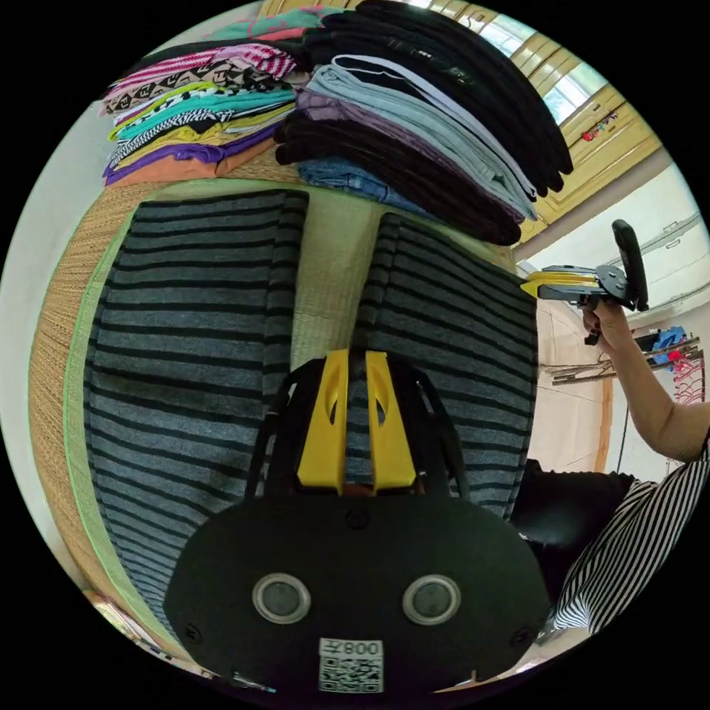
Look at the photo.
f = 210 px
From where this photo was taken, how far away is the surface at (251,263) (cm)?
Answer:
approximately 15.0 centimetres
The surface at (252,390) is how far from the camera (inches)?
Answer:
approximately 5.5 inches
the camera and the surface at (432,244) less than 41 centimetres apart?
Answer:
yes
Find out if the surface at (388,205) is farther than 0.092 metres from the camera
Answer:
yes
